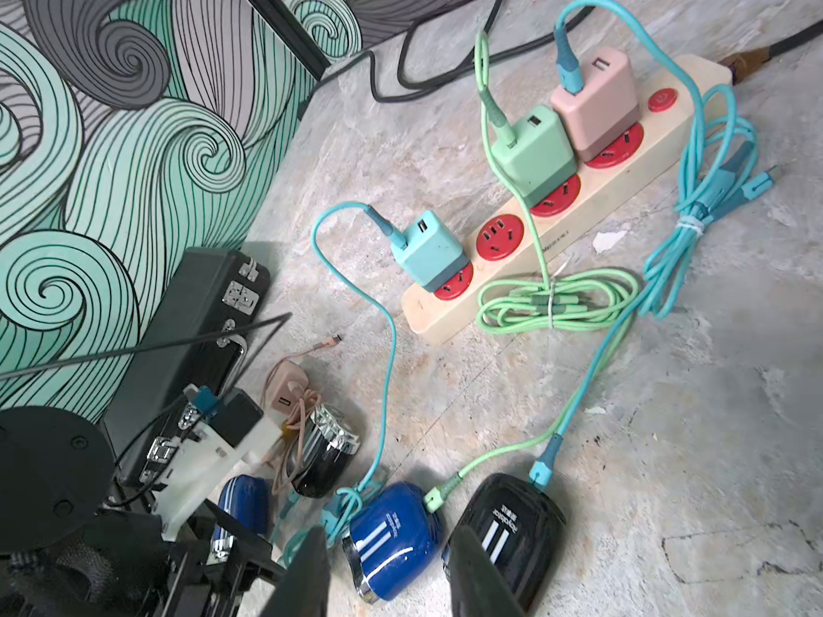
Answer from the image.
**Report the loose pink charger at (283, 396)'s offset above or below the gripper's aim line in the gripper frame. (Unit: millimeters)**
137 mm down.

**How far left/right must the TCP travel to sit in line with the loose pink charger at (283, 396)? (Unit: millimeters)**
104 mm to the left.

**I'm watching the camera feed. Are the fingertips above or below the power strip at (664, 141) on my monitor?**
Below.

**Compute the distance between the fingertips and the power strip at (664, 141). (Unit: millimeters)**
281 mm.

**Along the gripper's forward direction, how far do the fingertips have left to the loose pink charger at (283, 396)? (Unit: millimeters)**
253 mm.

